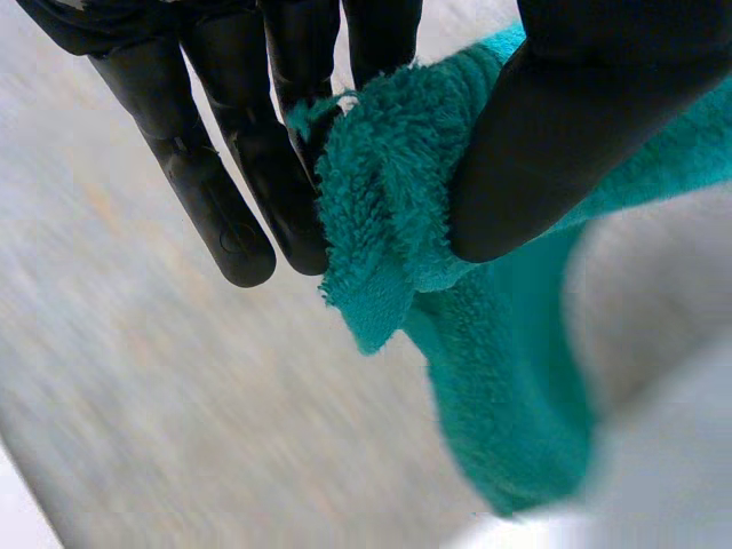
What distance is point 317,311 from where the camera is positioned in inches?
20.91

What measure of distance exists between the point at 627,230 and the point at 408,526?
0.42 metres

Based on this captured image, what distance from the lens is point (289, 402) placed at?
0.53 metres

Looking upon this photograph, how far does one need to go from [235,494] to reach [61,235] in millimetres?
380

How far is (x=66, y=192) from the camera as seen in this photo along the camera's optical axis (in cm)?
55.3

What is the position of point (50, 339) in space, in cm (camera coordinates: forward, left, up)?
(53.8, 38.2, -7.4)

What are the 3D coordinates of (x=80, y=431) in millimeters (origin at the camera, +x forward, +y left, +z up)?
(528, 340, -182)

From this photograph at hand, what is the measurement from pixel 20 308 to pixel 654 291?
74.4 centimetres

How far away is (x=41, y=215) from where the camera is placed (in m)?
0.55

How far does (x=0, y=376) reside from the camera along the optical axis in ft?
1.76

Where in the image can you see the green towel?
(389, 219)

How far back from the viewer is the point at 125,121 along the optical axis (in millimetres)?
557

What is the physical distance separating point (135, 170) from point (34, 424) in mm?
327

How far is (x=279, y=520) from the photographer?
0.52 meters

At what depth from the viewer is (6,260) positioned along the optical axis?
1.797ft
